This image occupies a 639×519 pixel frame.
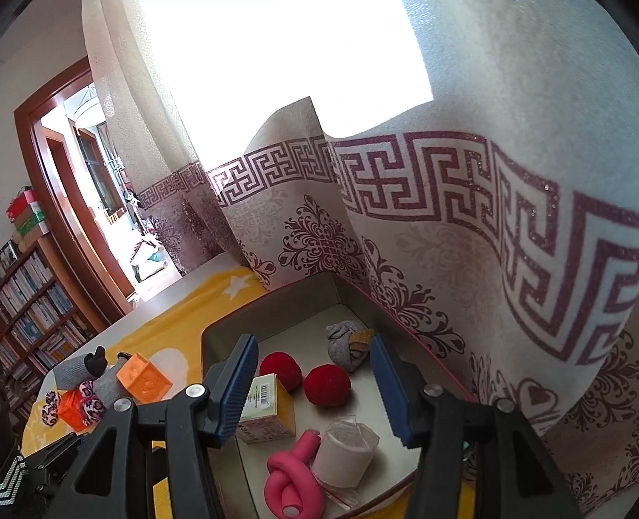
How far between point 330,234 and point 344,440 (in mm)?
235

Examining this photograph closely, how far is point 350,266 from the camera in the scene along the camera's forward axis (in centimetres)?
33.0

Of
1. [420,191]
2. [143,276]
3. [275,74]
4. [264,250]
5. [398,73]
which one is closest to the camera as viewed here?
[398,73]

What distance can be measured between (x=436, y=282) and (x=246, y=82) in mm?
275

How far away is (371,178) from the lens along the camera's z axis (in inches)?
5.47

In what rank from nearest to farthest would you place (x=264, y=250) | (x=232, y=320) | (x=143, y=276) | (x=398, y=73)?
(x=398, y=73), (x=232, y=320), (x=264, y=250), (x=143, y=276)

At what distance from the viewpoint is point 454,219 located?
12.2 centimetres

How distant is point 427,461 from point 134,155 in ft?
2.47

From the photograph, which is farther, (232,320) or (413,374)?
(232,320)

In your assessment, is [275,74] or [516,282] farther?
[275,74]

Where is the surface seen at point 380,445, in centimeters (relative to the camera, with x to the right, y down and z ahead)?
(5.0, 14.7, 16.6)

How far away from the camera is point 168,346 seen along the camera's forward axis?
368 millimetres

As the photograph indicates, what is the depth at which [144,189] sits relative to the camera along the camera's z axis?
54.5cm

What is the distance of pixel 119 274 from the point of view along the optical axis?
7.181ft

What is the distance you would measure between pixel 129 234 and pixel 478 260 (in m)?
4.32

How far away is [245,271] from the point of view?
486 millimetres

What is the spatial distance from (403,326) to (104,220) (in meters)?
3.42

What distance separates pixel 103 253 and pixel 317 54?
2969 millimetres

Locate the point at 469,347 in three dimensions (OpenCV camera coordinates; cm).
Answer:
(10.4, 5.9, 15.2)

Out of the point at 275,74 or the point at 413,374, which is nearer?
the point at 413,374

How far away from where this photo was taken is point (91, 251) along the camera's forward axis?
1.35 m

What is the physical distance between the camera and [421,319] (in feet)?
0.58

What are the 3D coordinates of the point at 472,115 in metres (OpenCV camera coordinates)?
(0.061, -0.058, 0.080)
